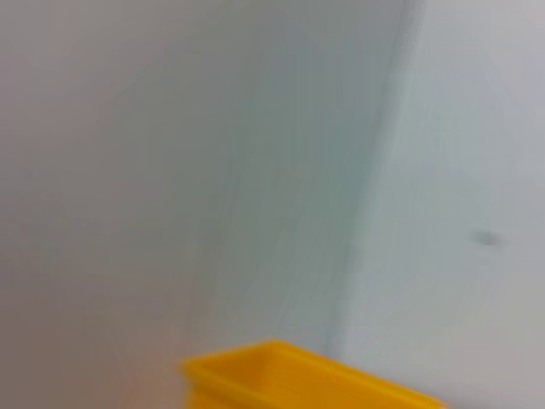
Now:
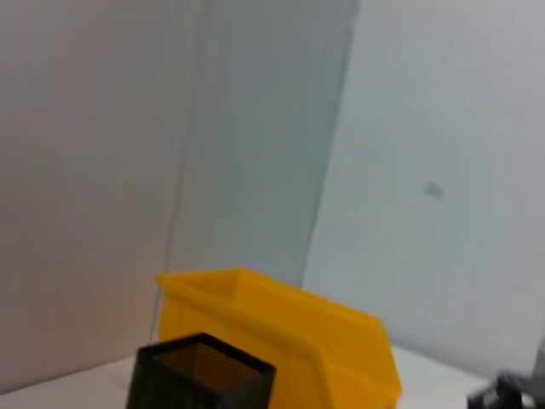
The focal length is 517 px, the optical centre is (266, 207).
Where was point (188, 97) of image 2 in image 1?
[216, 152]
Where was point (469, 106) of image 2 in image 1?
[517, 143]
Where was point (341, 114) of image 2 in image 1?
[375, 156]
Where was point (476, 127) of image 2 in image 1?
[526, 166]
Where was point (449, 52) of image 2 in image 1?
[490, 87]
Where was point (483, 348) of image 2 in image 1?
out of view
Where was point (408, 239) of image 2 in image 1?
[457, 291]
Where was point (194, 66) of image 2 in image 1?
[221, 118]
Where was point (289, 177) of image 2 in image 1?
[323, 228]
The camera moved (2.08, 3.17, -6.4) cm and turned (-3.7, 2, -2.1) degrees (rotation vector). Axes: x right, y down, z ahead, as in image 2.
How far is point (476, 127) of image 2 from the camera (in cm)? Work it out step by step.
Same point in image 1: (526, 166)
Lens distortion: small
With the camera's turn undone = (526, 166) rotated by (3.7, -2, 2.1) degrees = (507, 142)
Parallax in x = 507 - 476 = 31 px
Pixels from centre = 507 - 266 = 241 px
Depth = (focal length * move right - pixels from centre * move ahead) / parallax = (517 * 2.08 - 241 * (-6.4)) / 31 = (1075.36 - (-1542.4)) / 31 = 2617.76 / 31 = 84.4 cm
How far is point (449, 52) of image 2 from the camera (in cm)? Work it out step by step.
Same point in image 1: (490, 87)
Lens distortion: small
With the camera's turn undone = (490, 87) rotated by (3.7, -2, 2.1) degrees = (477, 61)
Parallax in x = 477 - 449 = 28 px
Pixels from centre = 477 - 266 = 211 px
Depth = (focal length * move right - pixels from centre * move ahead) / parallax = (517 * 2.08 - 211 * (-6.4)) / 28 = (1075.36 - (-1350.4)) / 28 = 2425.76 / 28 = 86.6 cm
